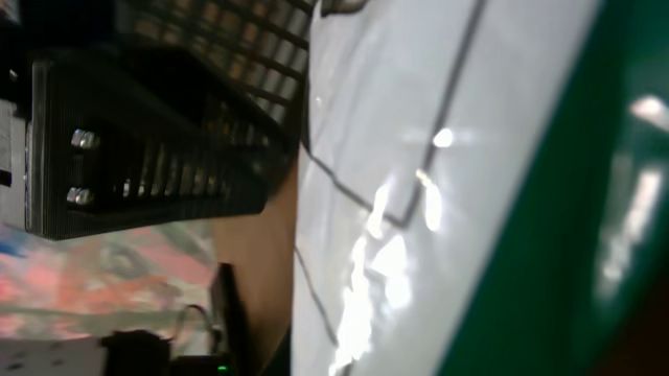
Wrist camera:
| farther of pixel 182,300 and pixel 305,45 | pixel 182,300 |
| greater camera distance (pixel 33,256, pixel 274,251) | pixel 33,256 |
| pixel 148,141 compared to pixel 95,350, nearer | pixel 148,141 |
| distance from pixel 95,350 to pixel 148,141 | 0.345 m |
